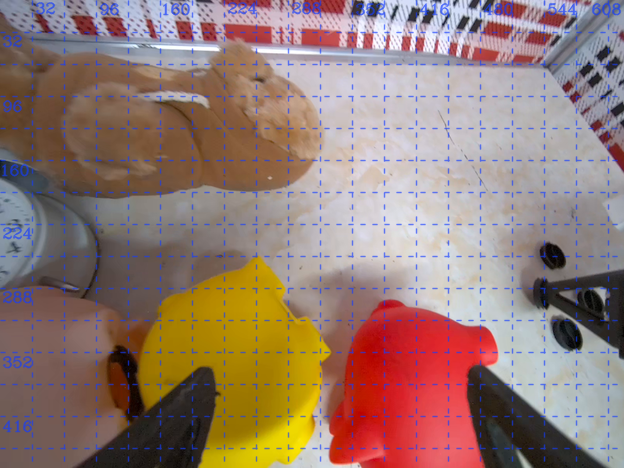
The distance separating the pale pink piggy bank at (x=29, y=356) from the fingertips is 0.145 metres.
